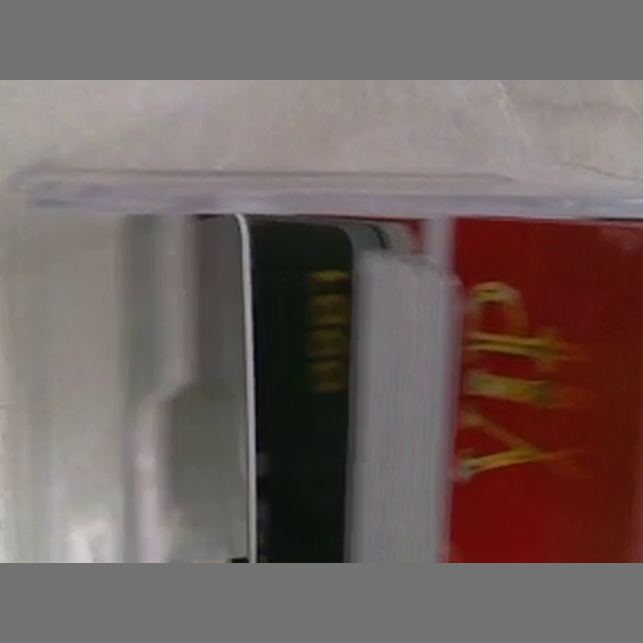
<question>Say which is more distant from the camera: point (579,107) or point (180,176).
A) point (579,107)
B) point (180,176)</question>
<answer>A) point (579,107)</answer>
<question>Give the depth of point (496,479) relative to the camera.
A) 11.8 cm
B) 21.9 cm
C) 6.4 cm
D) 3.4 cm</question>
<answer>A) 11.8 cm</answer>
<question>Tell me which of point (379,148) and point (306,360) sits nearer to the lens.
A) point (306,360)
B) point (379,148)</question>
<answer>A) point (306,360)</answer>
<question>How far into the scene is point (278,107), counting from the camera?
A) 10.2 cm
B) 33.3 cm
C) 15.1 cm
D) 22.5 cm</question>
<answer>C) 15.1 cm</answer>
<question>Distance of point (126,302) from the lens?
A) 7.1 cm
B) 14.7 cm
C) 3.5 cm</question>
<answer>B) 14.7 cm</answer>
